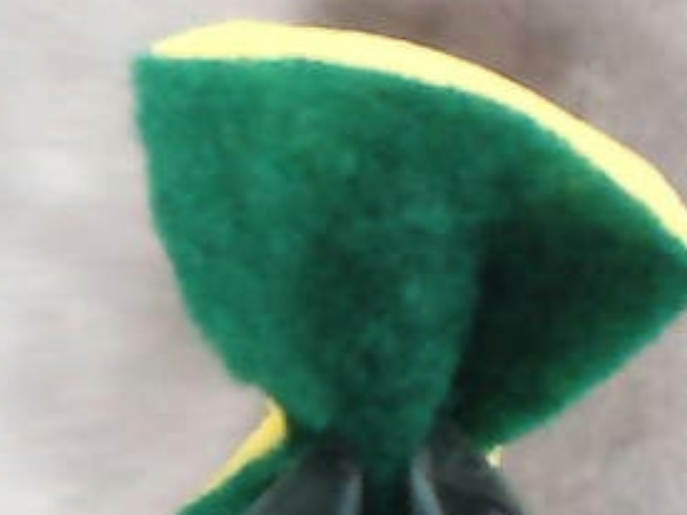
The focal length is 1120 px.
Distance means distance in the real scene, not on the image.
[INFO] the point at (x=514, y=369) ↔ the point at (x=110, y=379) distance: 0.065 m
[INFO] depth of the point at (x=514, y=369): 0.142 m
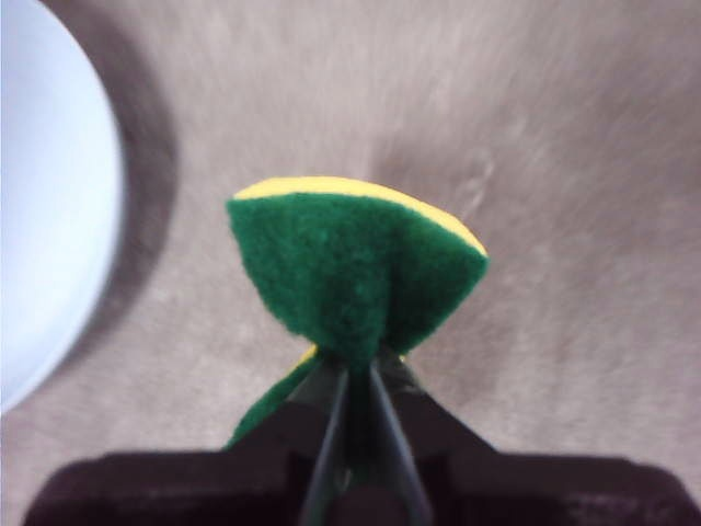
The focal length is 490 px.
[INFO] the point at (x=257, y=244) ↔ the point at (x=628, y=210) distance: 0.144 m
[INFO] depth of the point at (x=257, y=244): 0.145 m
